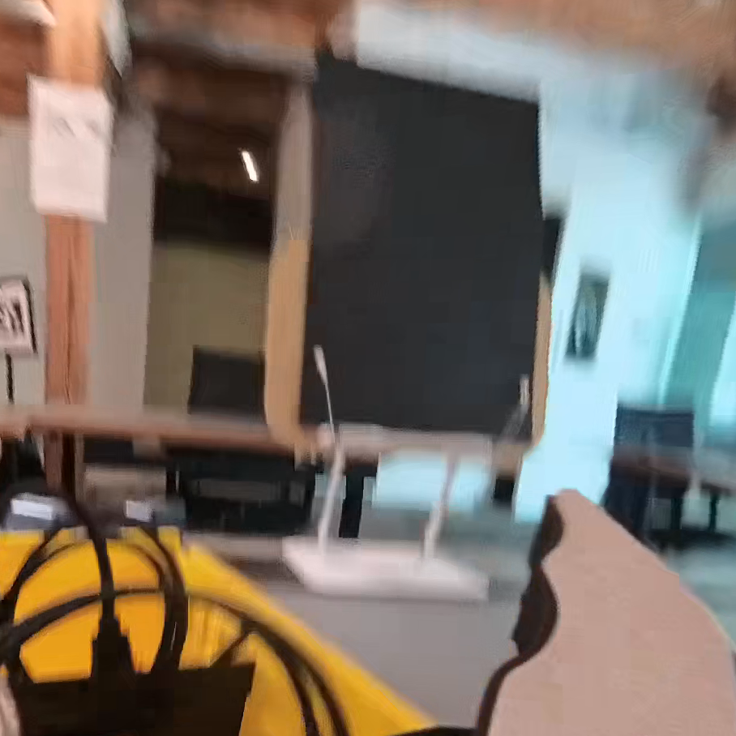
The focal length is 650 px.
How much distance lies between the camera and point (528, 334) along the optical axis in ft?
2.802

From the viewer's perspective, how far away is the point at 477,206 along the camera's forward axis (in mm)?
872

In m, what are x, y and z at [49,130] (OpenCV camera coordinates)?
(-1.266, -0.893, 2.676)

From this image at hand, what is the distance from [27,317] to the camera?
9.078 feet

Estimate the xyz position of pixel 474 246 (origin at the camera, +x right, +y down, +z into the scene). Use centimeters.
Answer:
(11.5, -12.5, 85.7)

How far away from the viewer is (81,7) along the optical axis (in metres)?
2.725

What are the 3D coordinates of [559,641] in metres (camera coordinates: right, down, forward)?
(0.025, 0.036, 0.084)

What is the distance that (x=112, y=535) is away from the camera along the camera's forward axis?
0.371 metres

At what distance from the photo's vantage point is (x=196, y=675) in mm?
285

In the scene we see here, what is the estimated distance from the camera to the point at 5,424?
5.416 feet

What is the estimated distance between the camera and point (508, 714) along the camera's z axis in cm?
7.1

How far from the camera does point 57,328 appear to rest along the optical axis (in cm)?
268.8
